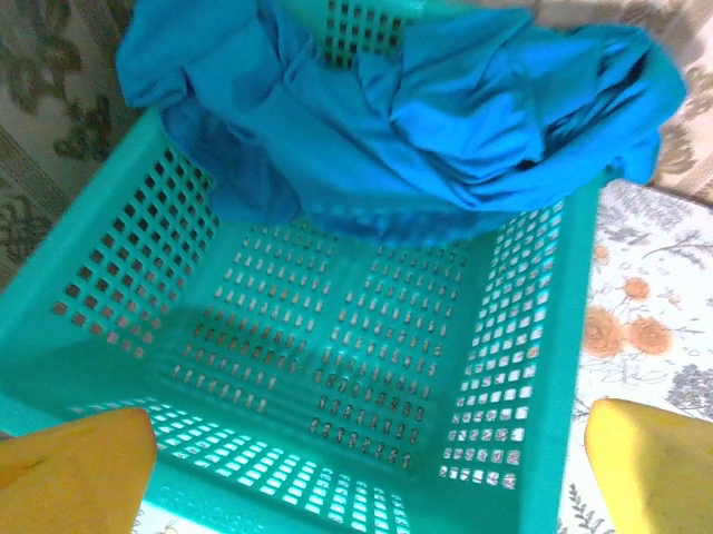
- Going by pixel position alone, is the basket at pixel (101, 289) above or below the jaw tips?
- In the image, the basket at pixel (101, 289) is above the jaw tips.
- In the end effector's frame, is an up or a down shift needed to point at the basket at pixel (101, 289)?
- To aim directly at the basket at pixel (101, 289), the end effector must shift, in its own frame, down.
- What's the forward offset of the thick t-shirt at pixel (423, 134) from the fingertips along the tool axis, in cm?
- Roughly 19.1 cm ahead of the tips.
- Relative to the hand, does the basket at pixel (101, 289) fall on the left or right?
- Pretty sure it's left.
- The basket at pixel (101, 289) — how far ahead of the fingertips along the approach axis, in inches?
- 5.6 in ahead.
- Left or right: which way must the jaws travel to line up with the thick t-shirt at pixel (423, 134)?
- I'd say right.
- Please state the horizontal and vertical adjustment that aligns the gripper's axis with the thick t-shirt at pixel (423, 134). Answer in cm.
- The gripper should go 3.4 cm to the right and 3.2 cm up.
